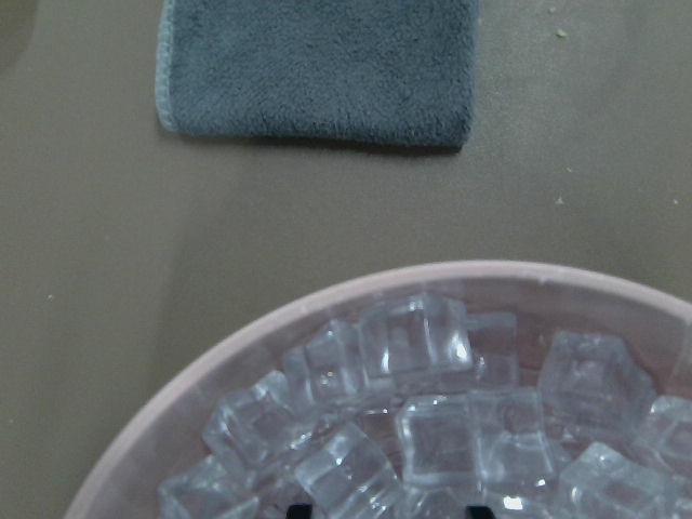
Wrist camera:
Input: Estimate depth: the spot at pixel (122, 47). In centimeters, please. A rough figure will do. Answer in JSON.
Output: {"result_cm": 21}
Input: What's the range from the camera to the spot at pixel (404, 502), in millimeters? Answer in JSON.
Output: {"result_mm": 150}
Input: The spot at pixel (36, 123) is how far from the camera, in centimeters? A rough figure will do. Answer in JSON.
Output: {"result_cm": 21}
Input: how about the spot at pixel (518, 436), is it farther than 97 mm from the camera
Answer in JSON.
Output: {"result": true}
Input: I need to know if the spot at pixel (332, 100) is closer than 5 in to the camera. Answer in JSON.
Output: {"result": false}
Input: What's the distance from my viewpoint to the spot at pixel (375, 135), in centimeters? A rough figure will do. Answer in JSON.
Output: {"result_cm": 20}
